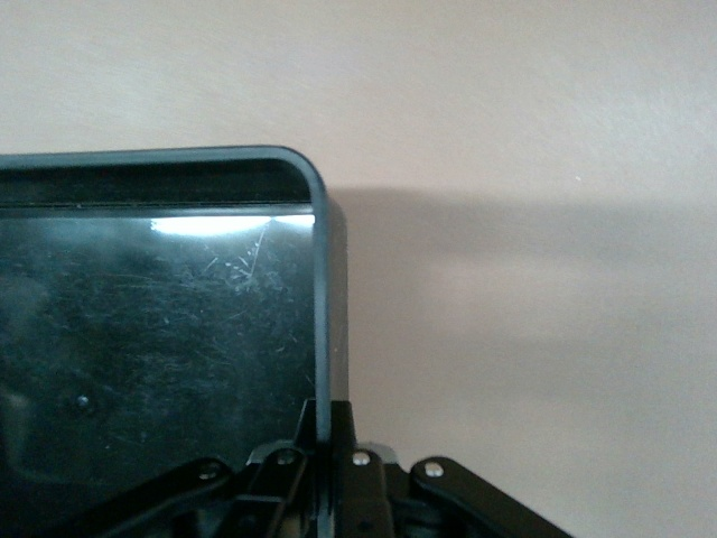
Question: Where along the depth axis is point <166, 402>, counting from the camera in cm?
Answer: It's roughly 21.0 centimeters from the lens.

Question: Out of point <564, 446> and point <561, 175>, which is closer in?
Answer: Point <561, 175> is closer to the camera.

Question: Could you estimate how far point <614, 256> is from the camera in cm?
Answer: About 23.8 centimeters.

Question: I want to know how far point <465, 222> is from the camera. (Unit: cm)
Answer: I'd estimate 23.7 centimeters.

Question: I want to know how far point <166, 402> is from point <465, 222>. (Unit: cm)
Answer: That's roughly 17.9 centimeters.

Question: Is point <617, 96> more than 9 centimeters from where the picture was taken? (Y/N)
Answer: Y.

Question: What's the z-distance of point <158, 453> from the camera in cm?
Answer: Depth: 21.3 centimeters.

